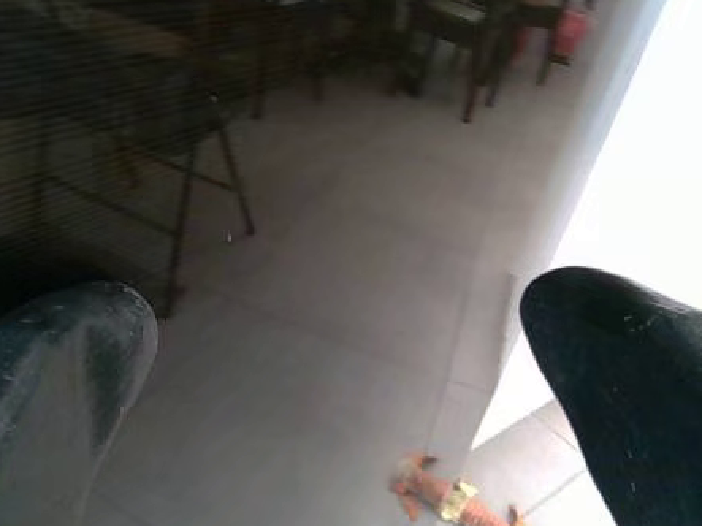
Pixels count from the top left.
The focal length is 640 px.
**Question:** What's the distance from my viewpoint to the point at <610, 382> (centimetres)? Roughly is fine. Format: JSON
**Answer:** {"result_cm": 8}

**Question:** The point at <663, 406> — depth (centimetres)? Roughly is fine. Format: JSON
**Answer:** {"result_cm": 7}

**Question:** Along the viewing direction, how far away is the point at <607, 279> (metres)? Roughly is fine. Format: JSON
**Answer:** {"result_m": 0.09}

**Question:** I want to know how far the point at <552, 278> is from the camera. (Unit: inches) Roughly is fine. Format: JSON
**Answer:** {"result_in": 4}

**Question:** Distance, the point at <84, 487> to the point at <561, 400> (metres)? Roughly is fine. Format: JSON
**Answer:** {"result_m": 0.07}

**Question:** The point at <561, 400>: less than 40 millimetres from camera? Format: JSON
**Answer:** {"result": false}

